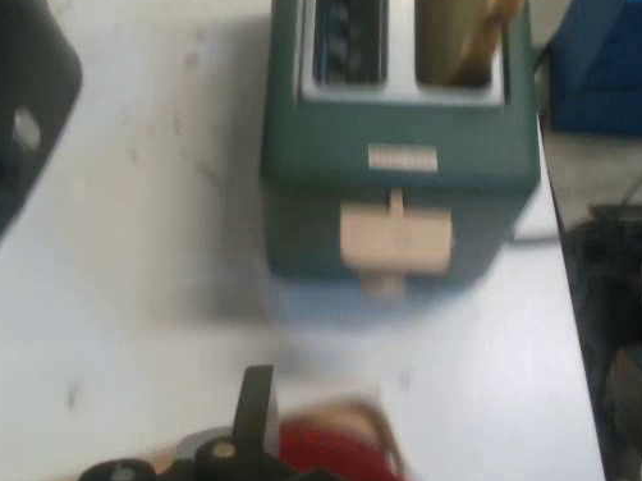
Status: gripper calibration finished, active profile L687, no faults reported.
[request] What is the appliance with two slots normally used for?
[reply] It is normally used for toasting slices of bread.
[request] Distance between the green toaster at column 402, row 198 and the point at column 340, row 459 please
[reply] 0.138 m
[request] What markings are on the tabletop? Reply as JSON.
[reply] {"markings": "small dark specks and smudges"}
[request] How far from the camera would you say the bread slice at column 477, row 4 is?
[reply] 0.342 m
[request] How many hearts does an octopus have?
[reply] Three hearts
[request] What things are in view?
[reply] Green toaster, bread, white table, red object, blue object, dark gripper parts
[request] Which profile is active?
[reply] The active profile is L687.
